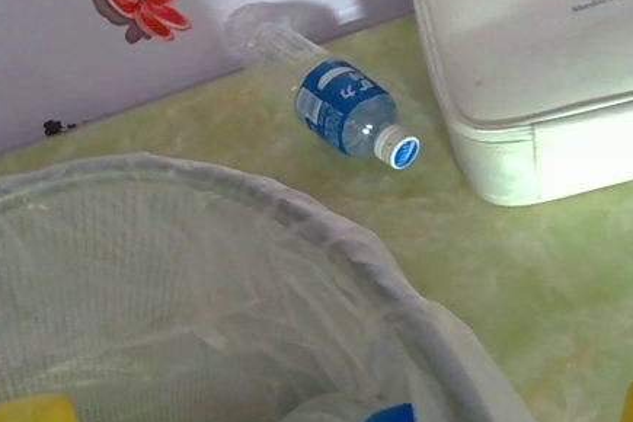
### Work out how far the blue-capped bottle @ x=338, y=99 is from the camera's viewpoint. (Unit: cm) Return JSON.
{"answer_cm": 46.1}

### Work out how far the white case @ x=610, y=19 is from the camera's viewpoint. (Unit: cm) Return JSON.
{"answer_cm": 37.5}

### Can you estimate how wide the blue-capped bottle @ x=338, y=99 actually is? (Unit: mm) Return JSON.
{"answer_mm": 64}

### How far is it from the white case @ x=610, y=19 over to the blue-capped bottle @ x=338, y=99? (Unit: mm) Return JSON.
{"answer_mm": 204}

